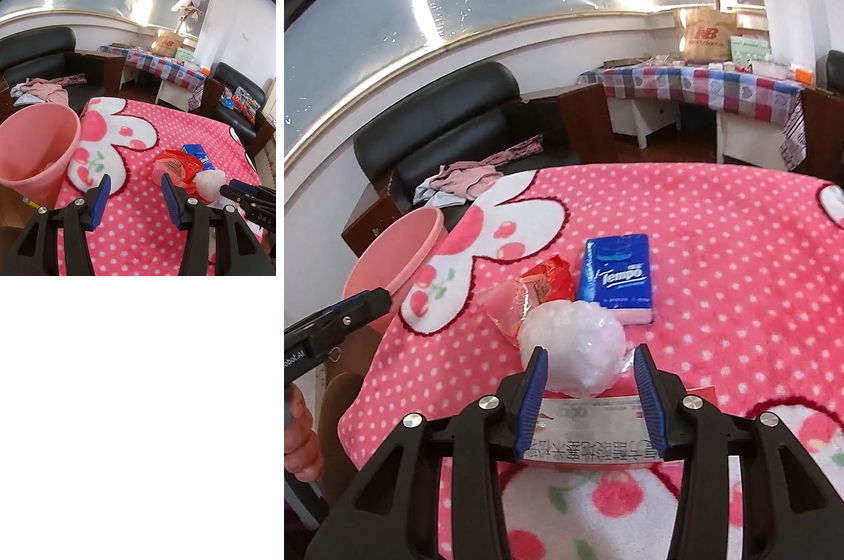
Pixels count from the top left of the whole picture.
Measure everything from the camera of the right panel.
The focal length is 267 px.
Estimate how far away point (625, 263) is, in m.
0.20
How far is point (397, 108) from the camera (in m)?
0.73
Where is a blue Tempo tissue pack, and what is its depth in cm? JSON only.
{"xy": [617, 271], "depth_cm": 19.5}
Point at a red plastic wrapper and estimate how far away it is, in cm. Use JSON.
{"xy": [542, 282], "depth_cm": 22.3}
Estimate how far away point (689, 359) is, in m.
0.17
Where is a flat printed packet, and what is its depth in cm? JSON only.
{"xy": [589, 435], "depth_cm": 12.8}
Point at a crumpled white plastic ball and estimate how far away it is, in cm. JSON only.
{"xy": [576, 345], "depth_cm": 13.4}
